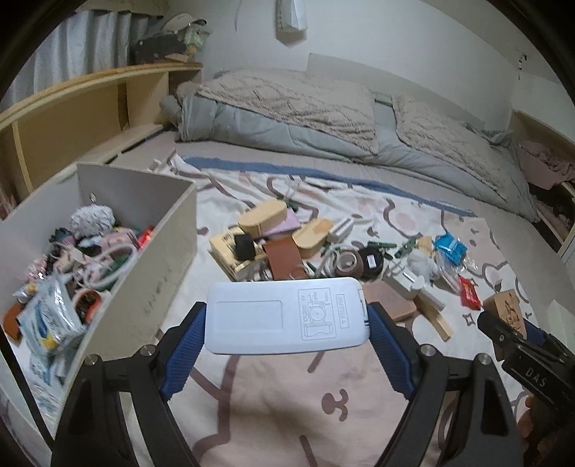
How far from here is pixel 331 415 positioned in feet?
0.531

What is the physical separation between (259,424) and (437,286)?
0.337 meters

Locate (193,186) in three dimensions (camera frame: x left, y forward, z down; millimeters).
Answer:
(109, 237, -70)

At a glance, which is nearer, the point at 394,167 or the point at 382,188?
the point at 382,188

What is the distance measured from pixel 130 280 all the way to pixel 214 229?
222 mm

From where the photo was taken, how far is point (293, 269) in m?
0.288

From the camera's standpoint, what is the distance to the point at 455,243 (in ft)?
1.119

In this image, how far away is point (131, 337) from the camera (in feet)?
0.480

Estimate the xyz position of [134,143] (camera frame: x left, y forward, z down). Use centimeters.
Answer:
(54.7, 60.0, -37.2)

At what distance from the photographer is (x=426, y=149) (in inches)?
27.18

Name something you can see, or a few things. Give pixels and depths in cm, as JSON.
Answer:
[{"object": "open beige bin", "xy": [158, 258], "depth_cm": 18.4}, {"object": "white plastic case", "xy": [284, 316], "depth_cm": 10.2}]

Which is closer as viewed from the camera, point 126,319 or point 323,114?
point 126,319

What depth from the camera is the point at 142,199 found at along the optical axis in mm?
266

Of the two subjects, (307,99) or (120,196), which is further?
(307,99)

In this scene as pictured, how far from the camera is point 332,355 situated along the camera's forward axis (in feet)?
0.707

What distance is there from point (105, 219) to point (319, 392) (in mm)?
368

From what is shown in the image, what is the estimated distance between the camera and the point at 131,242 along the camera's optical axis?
0.228m

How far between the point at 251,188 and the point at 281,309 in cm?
37.3
